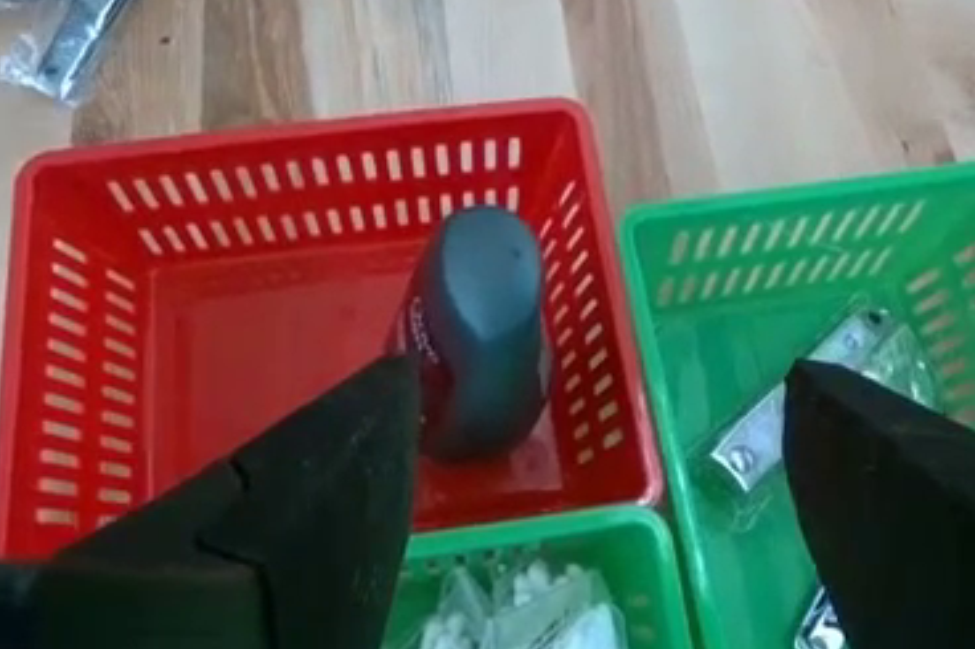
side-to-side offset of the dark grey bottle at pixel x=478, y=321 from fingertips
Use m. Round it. Left: 0.02 m.
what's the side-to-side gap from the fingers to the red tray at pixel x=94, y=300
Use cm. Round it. Left: 13 cm.
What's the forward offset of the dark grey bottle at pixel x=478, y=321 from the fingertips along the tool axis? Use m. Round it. 0.05 m.
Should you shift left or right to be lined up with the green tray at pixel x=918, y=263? Right.
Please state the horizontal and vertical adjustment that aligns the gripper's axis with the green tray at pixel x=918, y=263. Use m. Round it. Right: 0.11 m and down: 0.04 m.
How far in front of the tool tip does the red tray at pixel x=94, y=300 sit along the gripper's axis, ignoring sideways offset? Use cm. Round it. 12 cm.
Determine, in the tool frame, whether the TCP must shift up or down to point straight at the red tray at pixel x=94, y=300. Down.
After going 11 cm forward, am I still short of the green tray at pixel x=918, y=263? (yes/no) Yes.
